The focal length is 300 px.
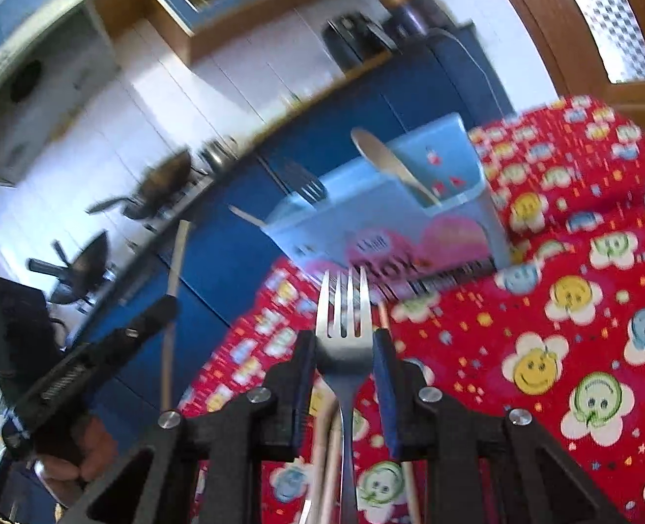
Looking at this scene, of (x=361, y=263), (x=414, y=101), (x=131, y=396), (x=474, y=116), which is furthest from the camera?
(x=474, y=116)

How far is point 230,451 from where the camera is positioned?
0.189 feet

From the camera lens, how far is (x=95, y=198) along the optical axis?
0.996 meters

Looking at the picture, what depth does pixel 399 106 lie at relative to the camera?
923 mm

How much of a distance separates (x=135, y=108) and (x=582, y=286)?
1.471 m

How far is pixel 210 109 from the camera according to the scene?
1133 mm

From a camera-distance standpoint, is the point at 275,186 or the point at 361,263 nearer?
the point at 361,263

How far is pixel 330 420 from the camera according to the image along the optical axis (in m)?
0.191

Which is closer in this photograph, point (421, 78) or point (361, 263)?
point (361, 263)

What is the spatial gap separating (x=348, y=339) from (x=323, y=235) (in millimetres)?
132

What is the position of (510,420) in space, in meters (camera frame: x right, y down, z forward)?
(0.050, 0.043, 0.062)

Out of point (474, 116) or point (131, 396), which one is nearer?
point (131, 396)

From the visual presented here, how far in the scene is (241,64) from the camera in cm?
113.7

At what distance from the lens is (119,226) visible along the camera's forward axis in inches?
41.89

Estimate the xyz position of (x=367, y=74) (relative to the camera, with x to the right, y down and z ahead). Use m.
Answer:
(0.142, -0.622, 0.853)

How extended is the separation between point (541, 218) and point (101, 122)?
4.875 feet

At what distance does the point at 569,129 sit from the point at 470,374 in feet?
1.086

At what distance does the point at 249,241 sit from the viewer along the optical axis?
809mm

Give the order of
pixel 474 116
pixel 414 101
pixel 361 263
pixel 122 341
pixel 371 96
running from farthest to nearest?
pixel 474 116 → pixel 414 101 → pixel 371 96 → pixel 361 263 → pixel 122 341

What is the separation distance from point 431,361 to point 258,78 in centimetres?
139.9

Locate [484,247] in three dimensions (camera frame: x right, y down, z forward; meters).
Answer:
(0.115, -0.011, 0.193)

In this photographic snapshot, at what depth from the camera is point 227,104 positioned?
1.158 metres

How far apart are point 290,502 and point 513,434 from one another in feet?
0.563
